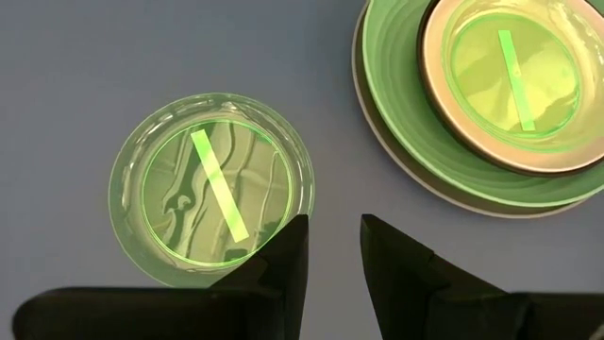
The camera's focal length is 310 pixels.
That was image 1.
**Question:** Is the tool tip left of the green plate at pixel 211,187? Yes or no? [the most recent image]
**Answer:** no

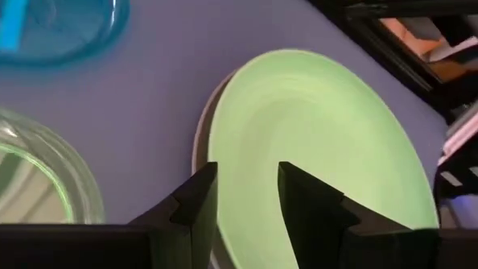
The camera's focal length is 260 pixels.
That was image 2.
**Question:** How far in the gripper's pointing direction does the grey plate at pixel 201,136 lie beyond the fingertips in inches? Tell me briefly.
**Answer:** Looks like 3.7 inches.

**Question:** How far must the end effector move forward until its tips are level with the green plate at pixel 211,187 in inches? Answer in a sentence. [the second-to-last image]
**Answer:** I'd say 5.1 inches.

